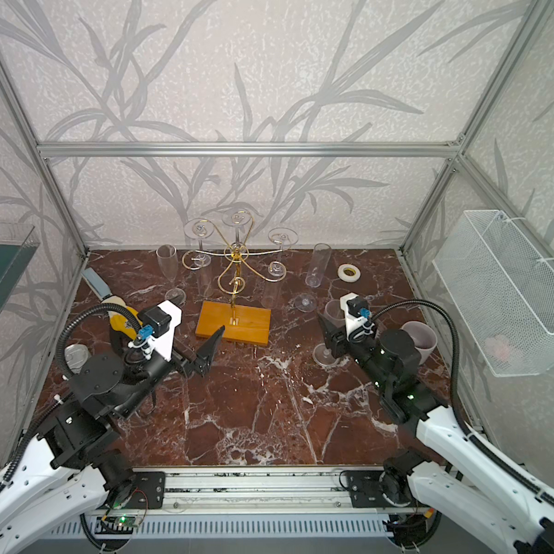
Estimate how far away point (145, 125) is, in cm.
93.5
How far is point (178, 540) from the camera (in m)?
0.702
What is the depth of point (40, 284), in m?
1.024
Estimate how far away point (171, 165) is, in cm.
103.3
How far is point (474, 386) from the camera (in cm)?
95.0
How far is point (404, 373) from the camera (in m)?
0.581
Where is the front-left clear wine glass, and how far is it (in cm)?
(167, 254), 94.2 cm
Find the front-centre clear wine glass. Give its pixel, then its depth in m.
(321, 252), 0.915 m
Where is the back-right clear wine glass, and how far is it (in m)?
(283, 237), 0.802 m
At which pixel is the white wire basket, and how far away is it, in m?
(529, 322), 0.625 m
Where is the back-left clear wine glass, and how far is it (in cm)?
(199, 229), 80.1 cm
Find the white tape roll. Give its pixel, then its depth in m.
(347, 273), 1.159 m
